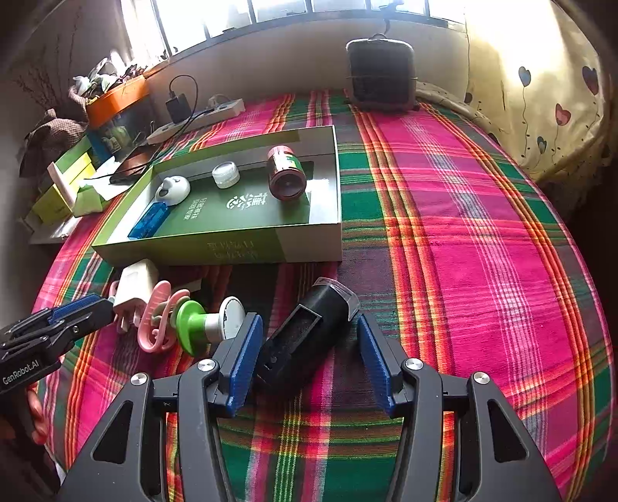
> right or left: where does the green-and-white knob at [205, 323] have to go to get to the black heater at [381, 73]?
right
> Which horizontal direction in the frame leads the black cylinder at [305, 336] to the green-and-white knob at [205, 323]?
left
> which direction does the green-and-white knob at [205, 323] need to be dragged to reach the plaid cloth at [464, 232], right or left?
right
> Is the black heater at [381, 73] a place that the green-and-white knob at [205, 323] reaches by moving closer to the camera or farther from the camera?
farther
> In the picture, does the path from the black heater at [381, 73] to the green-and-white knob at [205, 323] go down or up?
down
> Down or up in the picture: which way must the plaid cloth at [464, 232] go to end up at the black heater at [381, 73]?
up
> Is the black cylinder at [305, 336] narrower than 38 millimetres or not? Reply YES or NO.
YES.
